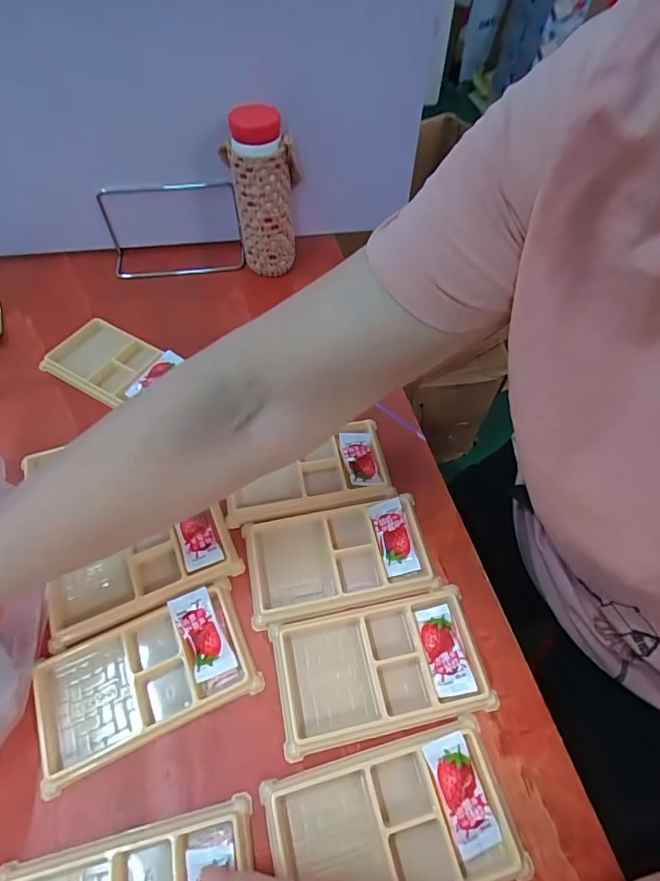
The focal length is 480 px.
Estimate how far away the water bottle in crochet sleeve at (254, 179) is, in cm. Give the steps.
Edge pixels: (244, 104), (286, 273)
Real span ≈ 18.1 cm
Span in pixels = √((286 - 244)² + (273 - 104)²) = 174 px
Depth = focal length × real span / span in pixels = 480 × 18.1 / 174 = 49.9 cm
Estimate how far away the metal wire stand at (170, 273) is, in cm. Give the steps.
Edge pixels: (109, 234), (239, 226)
Real span ≈ 14.8 cm
Span in pixels = √((239 - 109)² + (234 - 226)²) = 130 px
Depth = focal length × real span / span in pixels = 480 × 14.8 / 130 = 54.6 cm
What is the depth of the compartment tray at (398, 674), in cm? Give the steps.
Edge pixels: (280, 696), (476, 646)
Real span ≈ 13.5 cm
Span in pixels = √((476 - 280)² + (696 - 646)²) = 202 px
Depth = focal length × real span / span in pixels = 480 × 13.5 / 202 = 32.1 cm
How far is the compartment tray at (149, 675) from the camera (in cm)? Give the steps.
Edge pixels: (38, 735), (243, 633)
Real span ≈ 15.2 cm
Span in pixels = √((243 - 38)² + (735 - 633)²) = 229 px
Depth = focal length × real span / span in pixels = 480 × 15.2 / 229 = 31.9 cm
